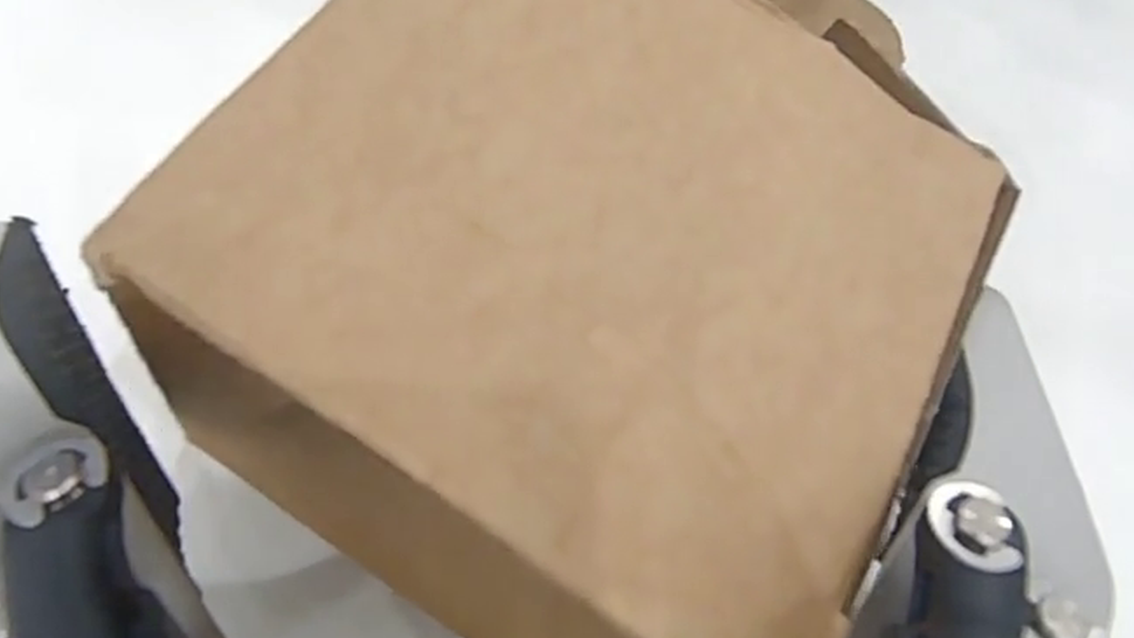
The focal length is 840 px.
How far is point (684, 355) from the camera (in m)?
0.090
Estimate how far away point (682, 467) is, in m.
0.086
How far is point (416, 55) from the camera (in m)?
0.099
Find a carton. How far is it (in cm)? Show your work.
Position in the image: (575, 277)
Endpoints: (287, 45), (894, 487)
Span in the image = sqrt((894 - 287)**2 + (487 - 45)**2) = 751 px
True span ~ 8.4 cm
Distance = focal length * true span / span in the image = 840 * 8.4 / 751 = 9.4 cm
